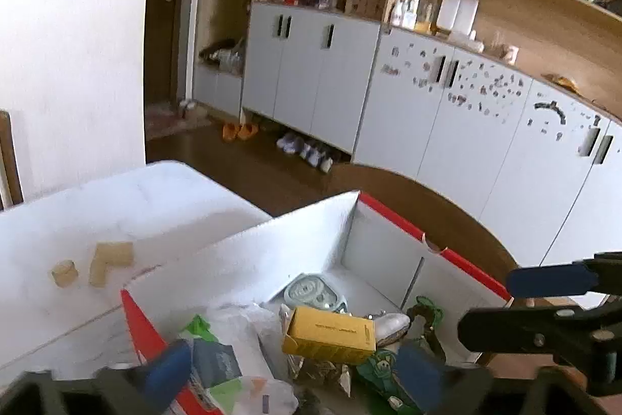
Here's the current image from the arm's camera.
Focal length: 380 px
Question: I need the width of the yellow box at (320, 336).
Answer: 4.1 centimetres

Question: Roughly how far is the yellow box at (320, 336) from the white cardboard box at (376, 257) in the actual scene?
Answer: 17.2 centimetres

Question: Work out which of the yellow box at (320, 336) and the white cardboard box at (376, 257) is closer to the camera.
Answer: the yellow box

